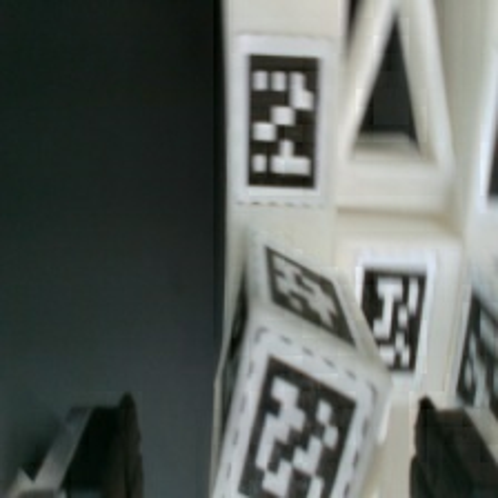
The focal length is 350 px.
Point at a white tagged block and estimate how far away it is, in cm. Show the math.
Location: (283, 90)
Opposite edges: (230, 120), (332, 120)
Size in pixels = 332 − 230 = 102 px
Actual size ≈ 2.8 cm
Depth = focal length × actual size ÷ size in pixels = 350 × 2.8 ÷ 102 = 9.6 cm
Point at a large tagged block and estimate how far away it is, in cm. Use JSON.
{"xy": [305, 383], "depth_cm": 7.5}
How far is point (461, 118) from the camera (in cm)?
10.1
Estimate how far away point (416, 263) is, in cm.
10.5
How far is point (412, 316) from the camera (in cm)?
10.8
